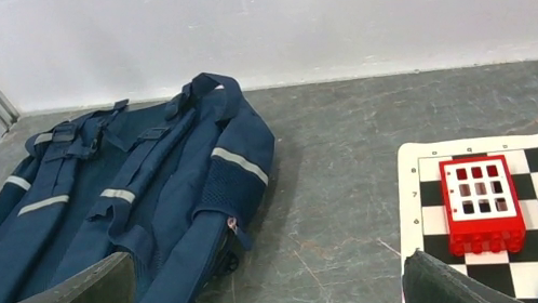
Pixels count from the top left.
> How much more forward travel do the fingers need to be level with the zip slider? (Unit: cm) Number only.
19.8
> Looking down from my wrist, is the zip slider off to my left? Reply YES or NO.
YES
